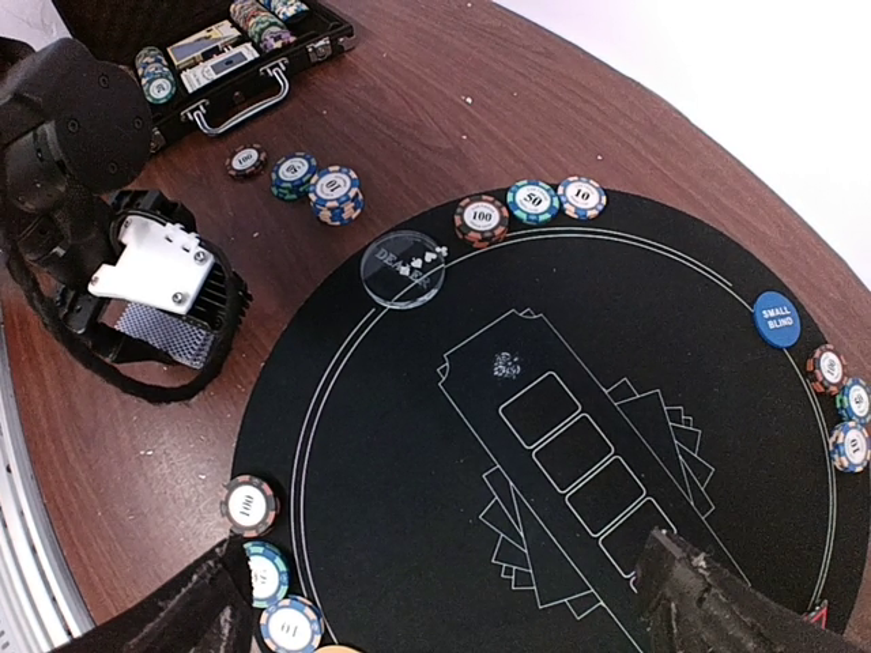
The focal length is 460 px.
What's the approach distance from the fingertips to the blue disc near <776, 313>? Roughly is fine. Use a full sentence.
The fingertips would come level with the blue disc near <776, 313> after a forward move of 0.22 metres.
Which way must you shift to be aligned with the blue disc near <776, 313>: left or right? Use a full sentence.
Relative to the gripper, the blue disc near <776, 313> is on the right.
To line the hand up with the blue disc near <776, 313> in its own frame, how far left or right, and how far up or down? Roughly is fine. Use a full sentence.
To center the blue disc near <776, 313> on the tool axis, the gripper moves 0.27 metres to the right and 0.03 metres down.
